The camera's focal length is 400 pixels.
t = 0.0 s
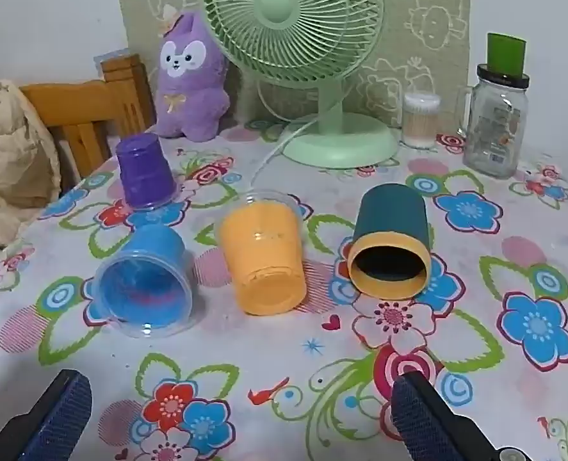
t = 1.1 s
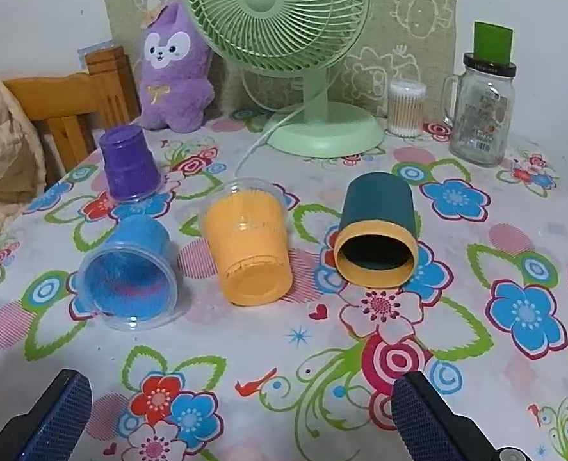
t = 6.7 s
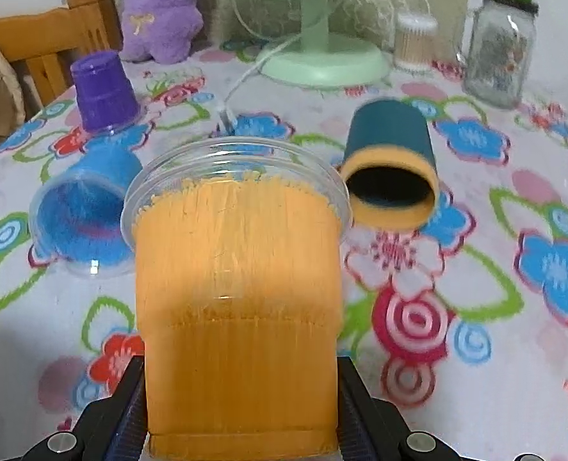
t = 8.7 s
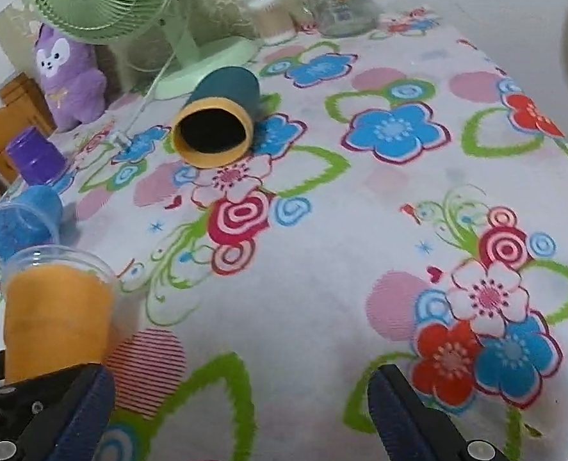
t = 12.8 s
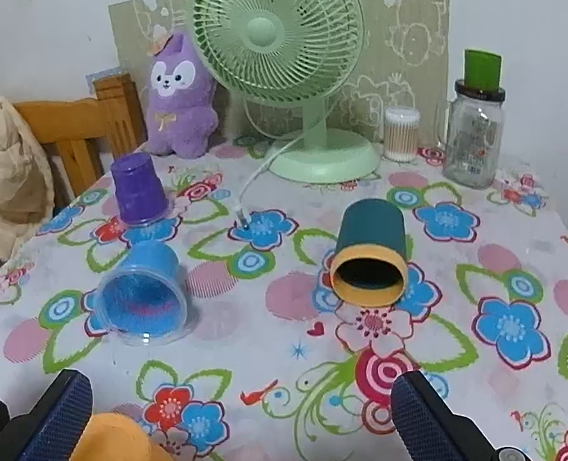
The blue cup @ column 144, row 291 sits 36 cm from the camera.
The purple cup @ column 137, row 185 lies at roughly 45 cm from the camera.
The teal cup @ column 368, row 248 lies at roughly 32 cm from the camera.
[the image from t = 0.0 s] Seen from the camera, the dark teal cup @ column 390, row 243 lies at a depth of 28 cm.
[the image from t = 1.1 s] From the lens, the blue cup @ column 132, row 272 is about 33 cm away.
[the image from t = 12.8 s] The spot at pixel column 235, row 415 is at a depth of 26 cm.
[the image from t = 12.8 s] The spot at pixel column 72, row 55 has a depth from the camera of 68 cm.
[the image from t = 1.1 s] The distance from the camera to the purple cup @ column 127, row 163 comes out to 42 cm.
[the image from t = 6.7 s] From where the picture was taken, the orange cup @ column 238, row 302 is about 9 cm away.
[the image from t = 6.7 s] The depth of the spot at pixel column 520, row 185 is 31 cm.
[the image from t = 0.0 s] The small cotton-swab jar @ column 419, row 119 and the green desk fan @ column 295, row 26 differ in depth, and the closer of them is the green desk fan.
